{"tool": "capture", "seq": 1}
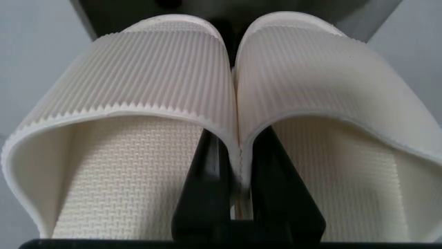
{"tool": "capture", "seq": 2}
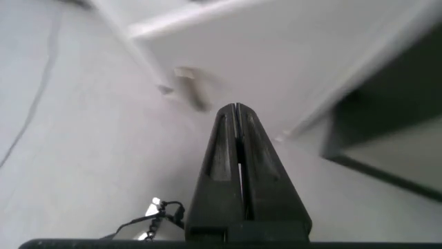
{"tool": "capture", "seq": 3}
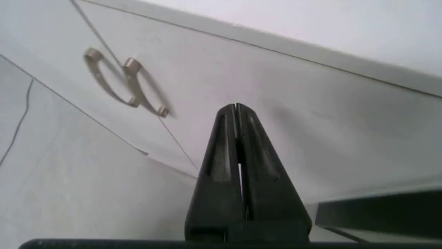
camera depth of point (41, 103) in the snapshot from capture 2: 1087mm
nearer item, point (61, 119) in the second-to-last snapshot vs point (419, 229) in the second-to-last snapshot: Point (419, 229) in the second-to-last snapshot
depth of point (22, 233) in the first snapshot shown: 552mm
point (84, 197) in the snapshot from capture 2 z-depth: 970mm
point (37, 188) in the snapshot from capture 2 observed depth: 986mm
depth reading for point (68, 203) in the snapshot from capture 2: 963mm
